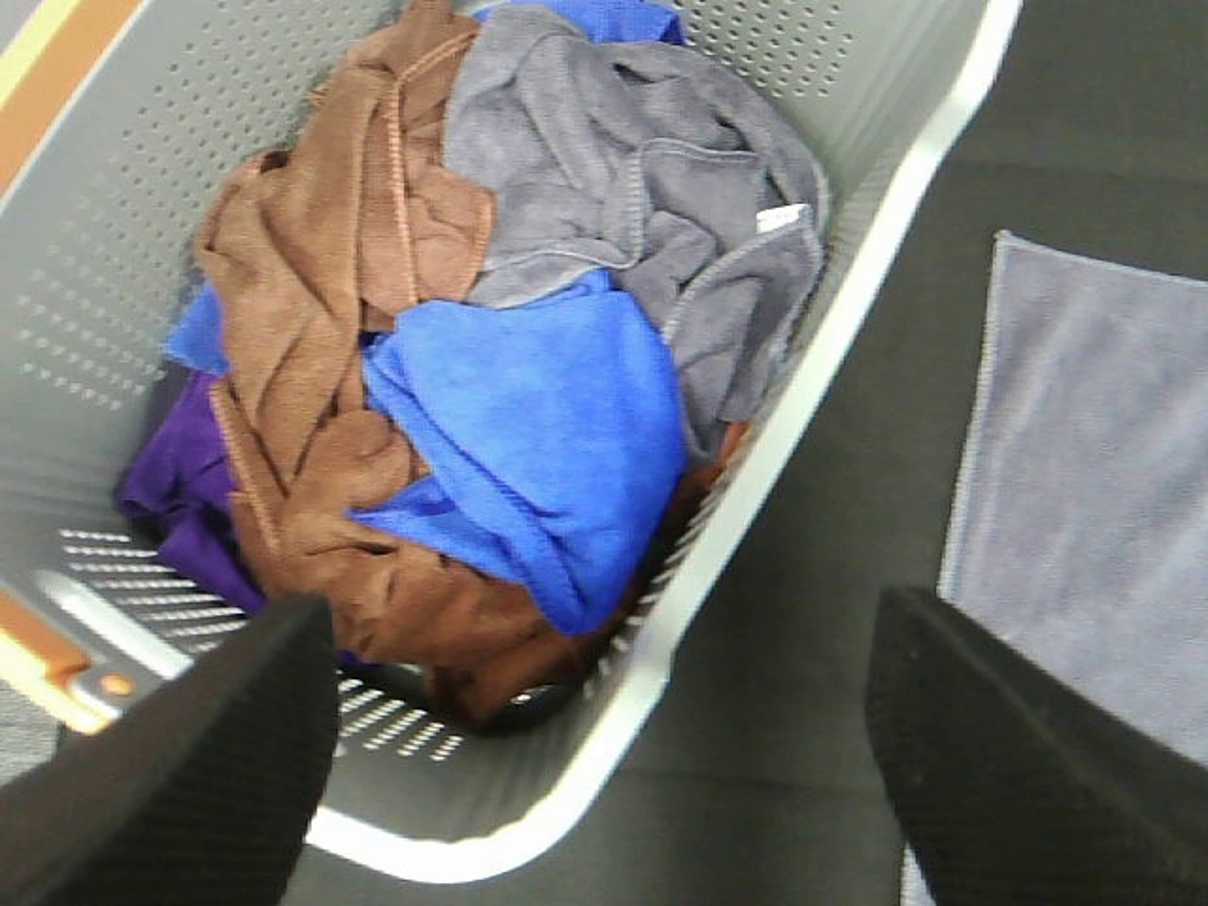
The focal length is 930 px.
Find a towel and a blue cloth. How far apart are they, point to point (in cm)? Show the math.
Towel: at (631, 159), depth ≈ 42.7 cm
Blue cloth: at (538, 406), depth ≈ 40.6 cm
Difference in the image plane ≈ 12.1 cm
Depth difference = 42.7 - 40.6 = 2.1 cm
Straight-line distance = √(difference in the image plane² + depth difference²) = √(12.1² + 2.1²) = 12.3 cm
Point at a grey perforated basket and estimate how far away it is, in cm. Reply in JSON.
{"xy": [202, 83], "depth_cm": 37.2}
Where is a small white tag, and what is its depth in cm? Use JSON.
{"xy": [774, 218], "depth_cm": 43.0}
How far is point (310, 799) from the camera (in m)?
0.110
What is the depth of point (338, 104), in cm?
42.4
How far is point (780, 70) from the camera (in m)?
0.450
